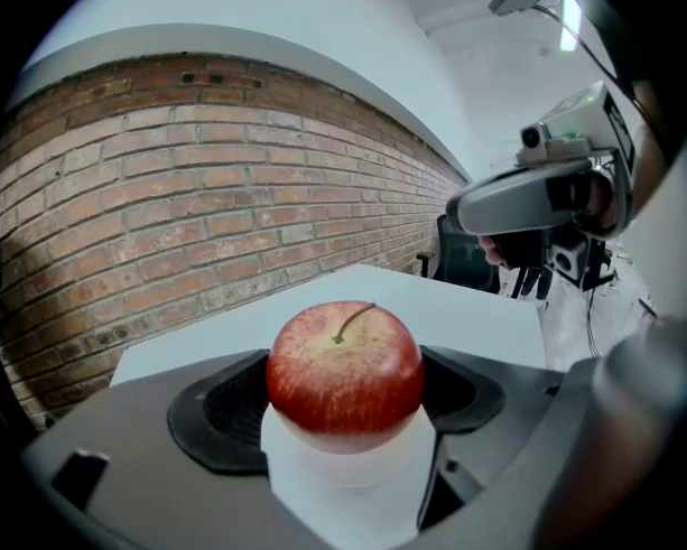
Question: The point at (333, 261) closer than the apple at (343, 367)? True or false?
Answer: false

